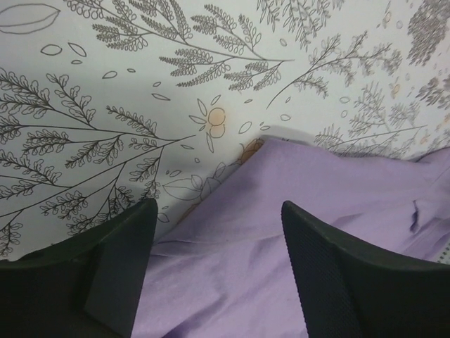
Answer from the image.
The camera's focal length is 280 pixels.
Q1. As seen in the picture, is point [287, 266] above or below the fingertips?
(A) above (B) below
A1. B

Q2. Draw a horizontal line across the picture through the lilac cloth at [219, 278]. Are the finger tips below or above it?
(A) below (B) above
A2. B

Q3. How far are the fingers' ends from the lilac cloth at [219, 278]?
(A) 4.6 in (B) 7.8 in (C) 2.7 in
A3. C

